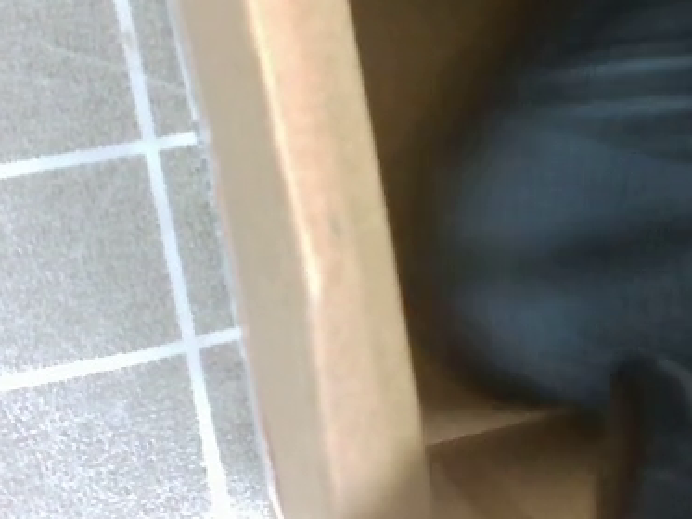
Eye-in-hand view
How long would a straight line from the surface at (386, 303) to the box wall at pixel (282, 162) be? Spell it out. Sixteen millimetres
Let me know the depth of the box wall at pixel (282, 162). Spell it out. Ninety-five millimetres
Please report the distance between the lens and the surface at (104, 175). Spell it out. Two hundred nineteen millimetres
